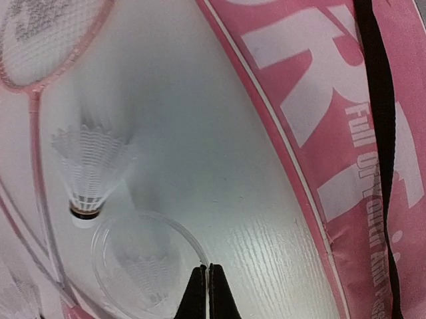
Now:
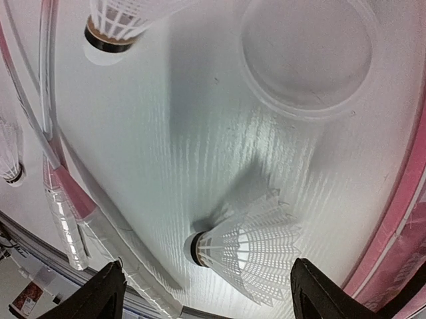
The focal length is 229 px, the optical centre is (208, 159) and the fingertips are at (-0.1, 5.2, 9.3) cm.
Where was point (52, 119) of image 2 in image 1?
[62, 273]
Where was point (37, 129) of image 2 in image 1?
[52, 280]
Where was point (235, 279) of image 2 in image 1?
out of view
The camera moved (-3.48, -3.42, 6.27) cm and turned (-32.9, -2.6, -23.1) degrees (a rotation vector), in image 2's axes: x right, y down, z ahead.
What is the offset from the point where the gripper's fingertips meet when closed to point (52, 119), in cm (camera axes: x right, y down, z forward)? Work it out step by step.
Match in image 1: (62, 273)
Lens distortion: too large to triangulate
Estimated depth ≈ 15.4 cm
Right of the camera ≈ -12.5 cm
Down from the camera ≈ -3.2 cm
Offset = (right, down, depth) − fingertips = (-12.5, -3.2, 15.4) − (-0.1, 5.2, 9.3) = (-12.4, -8.4, 6.1) cm
Between the fingers? no
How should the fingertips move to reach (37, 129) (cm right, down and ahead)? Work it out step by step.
Match in image 1: (52, 280)
Lens distortion: too large to triangulate
Estimated depth ≈ 14.6 cm
Right of the camera ≈ -13.5 cm
Down from the camera ≈ -2.4 cm
Offset = (right, down, depth) − fingertips = (-13.5, -2.4, 14.6) − (-0.1, 5.2, 9.3) = (-13.4, -7.6, 5.3) cm
Between the fingers? no
